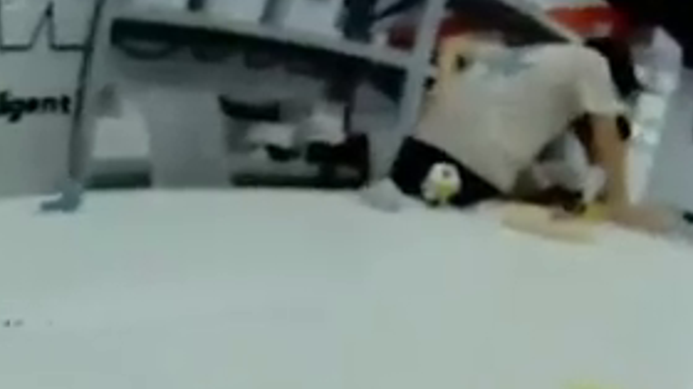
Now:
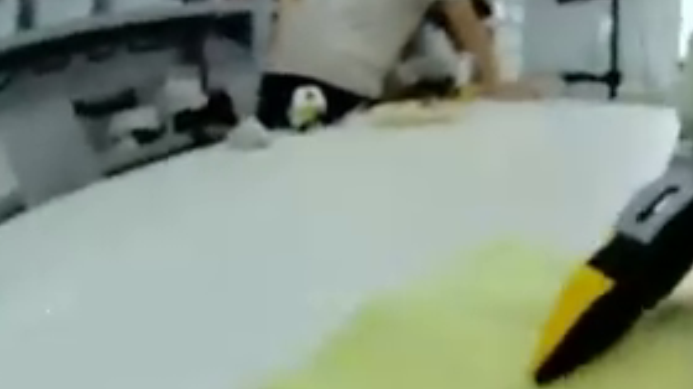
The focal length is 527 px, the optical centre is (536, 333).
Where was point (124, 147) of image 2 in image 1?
[257, 156]
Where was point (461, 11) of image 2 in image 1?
[606, 129]
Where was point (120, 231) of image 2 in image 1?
[250, 250]
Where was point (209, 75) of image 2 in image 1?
[353, 117]
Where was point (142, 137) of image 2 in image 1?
[275, 153]
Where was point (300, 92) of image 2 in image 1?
[438, 168]
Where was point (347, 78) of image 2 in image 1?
[485, 165]
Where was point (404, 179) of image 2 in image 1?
[527, 291]
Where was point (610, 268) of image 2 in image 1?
moved
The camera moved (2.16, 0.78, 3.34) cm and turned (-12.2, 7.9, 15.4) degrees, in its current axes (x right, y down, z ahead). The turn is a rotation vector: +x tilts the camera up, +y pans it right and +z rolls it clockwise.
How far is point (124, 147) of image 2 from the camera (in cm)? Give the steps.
In image 1: (257, 156)
Lens distortion: too large to triangulate
Depth by eye ≈ 144.6 cm
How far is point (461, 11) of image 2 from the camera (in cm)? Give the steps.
In image 1: (606, 129)
Lens distortion: too large to triangulate
Depth by eye ≈ 136.2 cm
